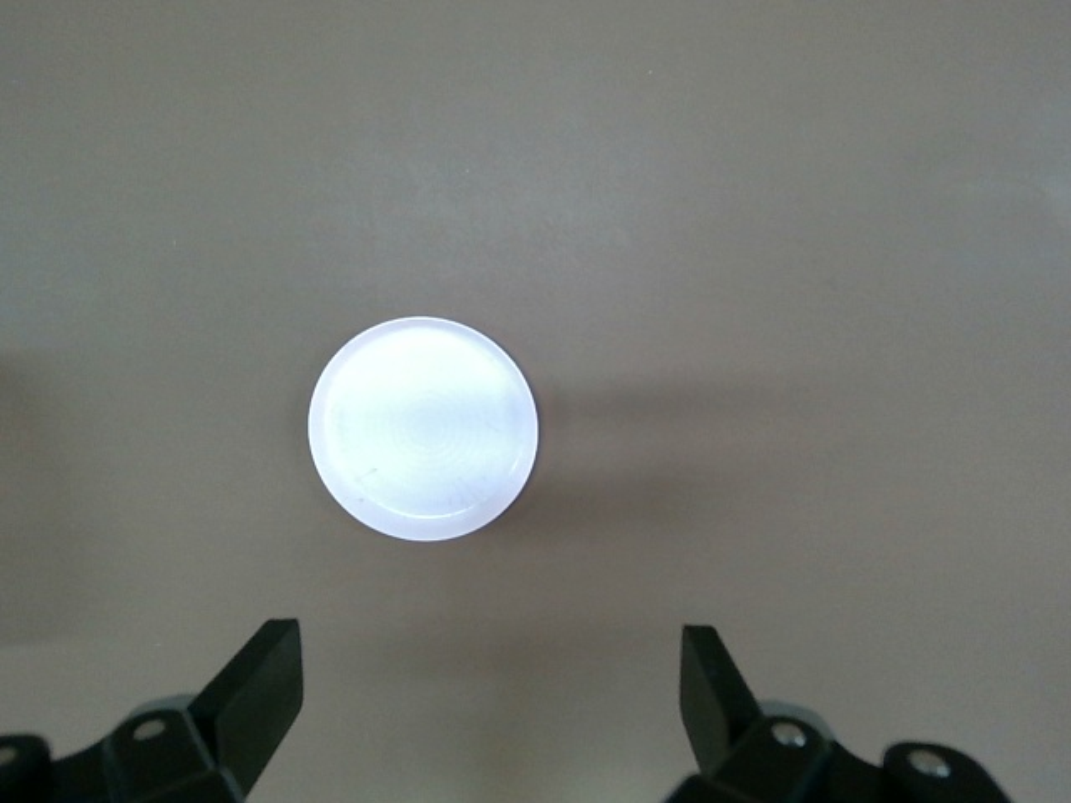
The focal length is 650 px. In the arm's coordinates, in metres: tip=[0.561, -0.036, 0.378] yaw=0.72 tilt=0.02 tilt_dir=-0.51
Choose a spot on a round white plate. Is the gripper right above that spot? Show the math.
Round white plate: pixel (425, 430)
Spot straight below the gripper: (518, 415)
Offset right in the image ≈ -0.077 m
Offset up in the image ≈ -0.012 m
Image right, in the arm's axes = (cos(yaw), sin(yaw)) = (cos(0.72), sin(0.72)) = (0.752, 0.659)
Image up, in the arm's axes = (-sin(yaw), cos(yaw)) = (-0.659, 0.752)
Move = offset right · image right + offset up · image up = -0.077 · (0.752, 0.659) + (-0.012) · (-0.659, 0.752) = (-0.050, -0.060) m
Target = tip + move = (0.561, -0.036) + (-0.050, -0.060) = (0.511, -0.096) m
Length of the move = √((-0.050)² + (-0.060)²) = 0.078 m
Lined up (within 0.02 m)? 0.078 ≥ 0.02, so no
